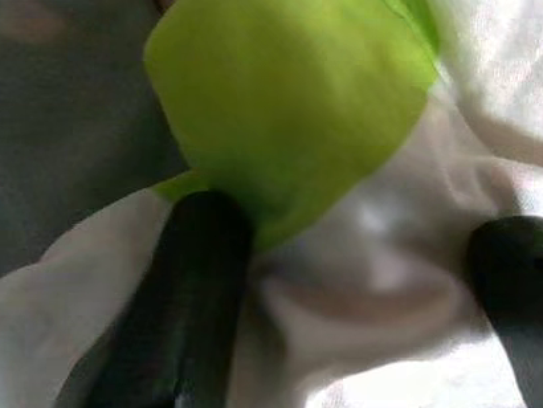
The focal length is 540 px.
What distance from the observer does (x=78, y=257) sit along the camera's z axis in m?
0.10

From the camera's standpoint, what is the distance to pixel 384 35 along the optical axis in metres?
0.09

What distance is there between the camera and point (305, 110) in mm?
92

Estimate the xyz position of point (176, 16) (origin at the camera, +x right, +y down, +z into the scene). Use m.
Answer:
(-0.017, -0.035, 0.102)

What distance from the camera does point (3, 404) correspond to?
8.2 centimetres

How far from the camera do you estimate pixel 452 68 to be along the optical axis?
9.6cm

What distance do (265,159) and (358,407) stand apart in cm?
4.6

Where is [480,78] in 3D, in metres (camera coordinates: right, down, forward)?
(0.038, -0.023, 0.096)

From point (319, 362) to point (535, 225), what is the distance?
42mm

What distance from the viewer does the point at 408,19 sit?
0.09m

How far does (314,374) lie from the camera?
89mm

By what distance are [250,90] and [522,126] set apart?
0.05 m

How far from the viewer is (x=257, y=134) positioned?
0.316 feet

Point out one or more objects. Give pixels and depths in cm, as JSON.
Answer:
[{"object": "white cloth", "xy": [428, 343], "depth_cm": 9.0}, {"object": "green cloth", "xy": [282, 77], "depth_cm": 9.2}]
